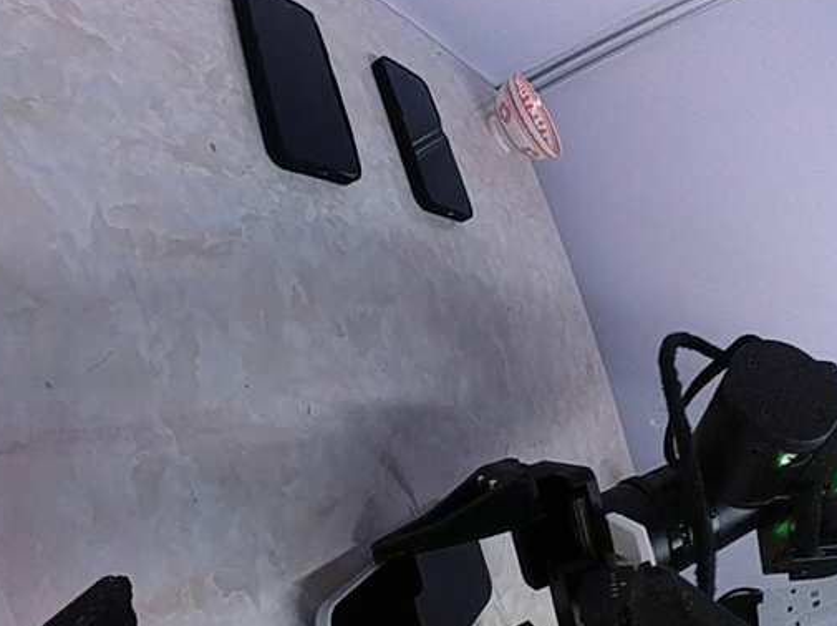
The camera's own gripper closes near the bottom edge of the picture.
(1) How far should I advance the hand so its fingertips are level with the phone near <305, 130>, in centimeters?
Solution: That'd be 28.6 centimeters.
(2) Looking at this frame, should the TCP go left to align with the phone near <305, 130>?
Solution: Yes.
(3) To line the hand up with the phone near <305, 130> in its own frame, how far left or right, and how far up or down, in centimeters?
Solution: Shift 4.1 centimeters to the left and 4.3 centimeters up.
